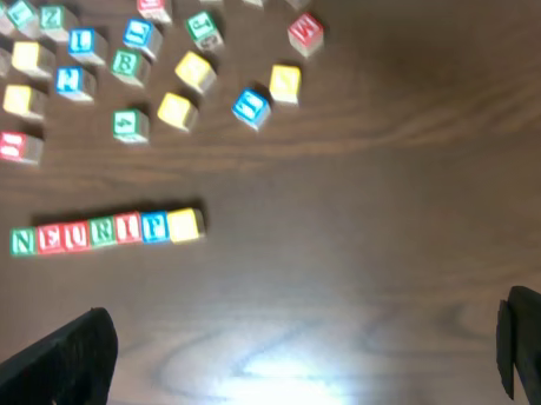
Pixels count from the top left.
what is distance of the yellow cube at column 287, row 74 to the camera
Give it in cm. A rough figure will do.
It's about 42cm away.
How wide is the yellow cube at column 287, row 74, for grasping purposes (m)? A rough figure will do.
0.03m
